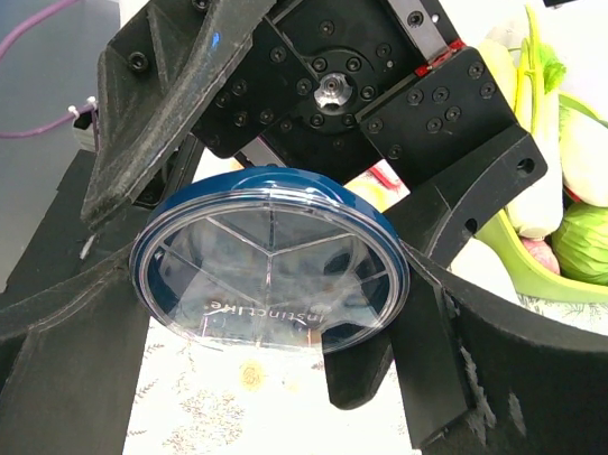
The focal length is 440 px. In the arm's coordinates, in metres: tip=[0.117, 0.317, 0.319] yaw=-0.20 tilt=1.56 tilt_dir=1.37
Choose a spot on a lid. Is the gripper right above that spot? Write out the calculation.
Lid: pixel (270, 258)
Spot straight below the gripper: (192, 429)
Gap right in the picture ≈ -0.007 m, ignoring height (the point only appears right of the landing spot because of the viewpoint)
Gap up in the picture ≈ -0.024 m, ignoring height (the point only appears above the landing spot because of the viewpoint)
Picture right, in the arm's axes = (cos(yaw), sin(yaw)) = (cos(-0.20), sin(-0.20)) = (0.980, -0.199)
Picture up, in the arm's axes = (-sin(yaw), cos(yaw)) = (0.199, 0.980)
Move = gap right * picture right + gap up * picture up = -0.007 * (0.980, -0.199) + (-0.024) * (0.199, 0.980) = (-0.012, -0.022) m
Target = tip + move = (0.117, 0.317) + (-0.012, -0.022) = (0.105, 0.295) m
Length of the move = sqrt((-0.012)^2 + (-0.022)^2) = 0.025 m
Lined up (within 0.02 m)? 0.025 >= 0.02, so no
